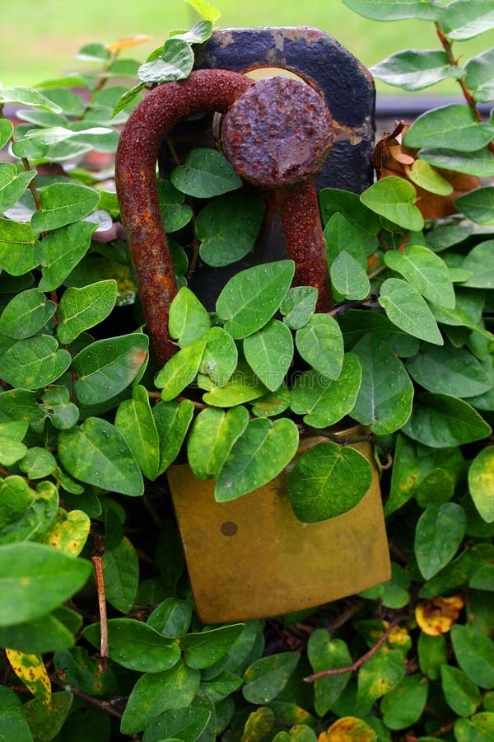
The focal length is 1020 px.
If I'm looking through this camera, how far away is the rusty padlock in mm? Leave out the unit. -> 258
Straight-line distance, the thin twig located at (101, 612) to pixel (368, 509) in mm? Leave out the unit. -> 73
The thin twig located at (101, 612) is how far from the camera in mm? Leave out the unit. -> 240
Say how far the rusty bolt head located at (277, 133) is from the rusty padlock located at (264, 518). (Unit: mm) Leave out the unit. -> 94
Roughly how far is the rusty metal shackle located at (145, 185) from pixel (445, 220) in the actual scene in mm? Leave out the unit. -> 93
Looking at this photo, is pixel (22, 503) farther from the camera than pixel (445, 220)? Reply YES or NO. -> NO
